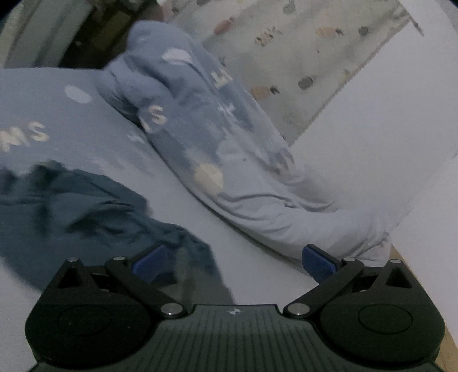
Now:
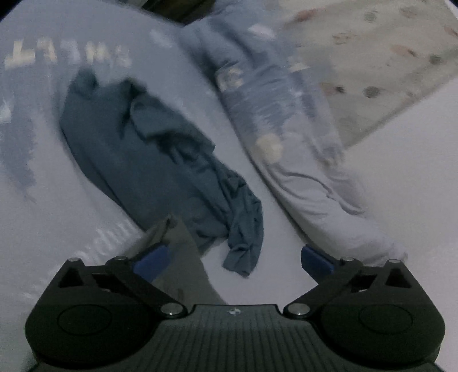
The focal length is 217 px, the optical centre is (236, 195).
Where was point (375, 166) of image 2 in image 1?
[329, 155]
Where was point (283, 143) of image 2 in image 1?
[222, 169]
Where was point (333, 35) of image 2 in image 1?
[255, 36]
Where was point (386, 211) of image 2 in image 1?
[353, 194]
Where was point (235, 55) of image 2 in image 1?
[152, 90]
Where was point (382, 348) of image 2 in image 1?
on the gripper
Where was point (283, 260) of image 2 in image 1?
[256, 288]
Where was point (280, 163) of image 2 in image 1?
[225, 191]
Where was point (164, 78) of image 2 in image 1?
[83, 141]
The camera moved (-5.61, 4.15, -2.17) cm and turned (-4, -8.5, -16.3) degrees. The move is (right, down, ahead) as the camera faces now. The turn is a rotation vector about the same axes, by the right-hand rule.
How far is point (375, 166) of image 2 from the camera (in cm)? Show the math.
Match in image 1: (329, 155)
Lens distortion: too large to triangulate
Estimated depth: about 104.9 cm
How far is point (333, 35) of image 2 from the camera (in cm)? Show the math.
Match in image 1: (255, 36)
Lens distortion: too large to triangulate
Estimated depth: about 85.0 cm
